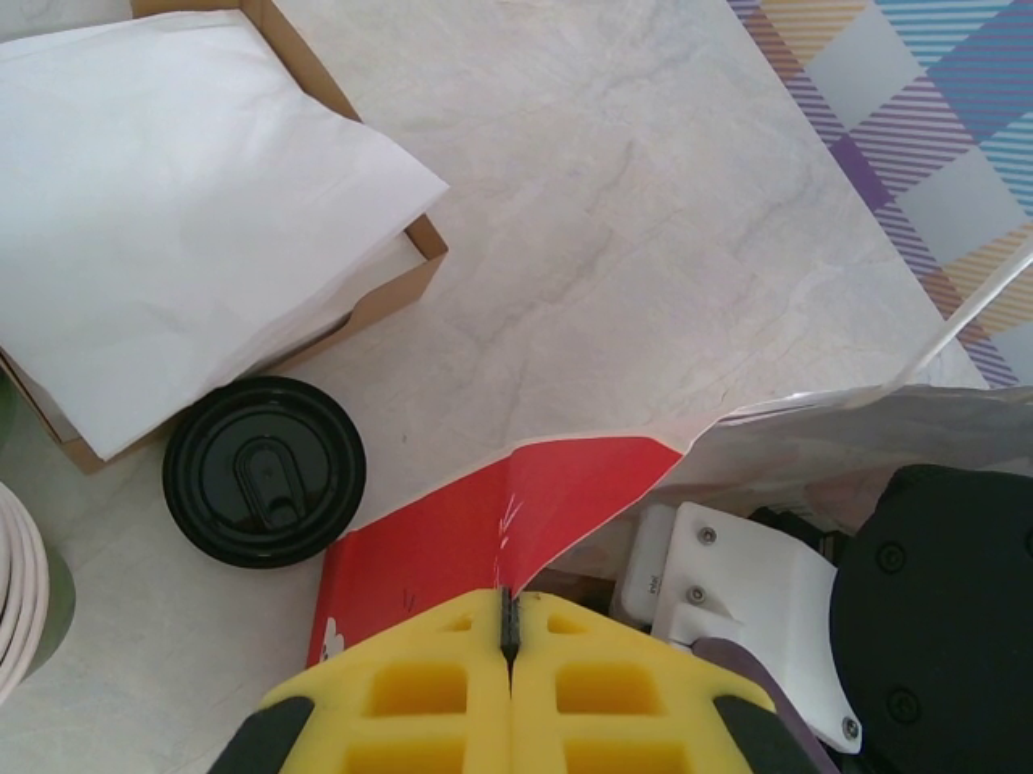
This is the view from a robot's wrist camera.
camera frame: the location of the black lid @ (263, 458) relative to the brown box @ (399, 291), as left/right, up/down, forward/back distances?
Left: 2.3 inches / down: 3.5 inches / back: 1.8 inches.
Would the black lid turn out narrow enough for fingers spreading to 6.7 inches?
Yes.
